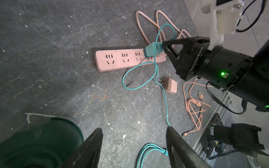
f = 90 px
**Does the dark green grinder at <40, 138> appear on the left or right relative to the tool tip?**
Left.

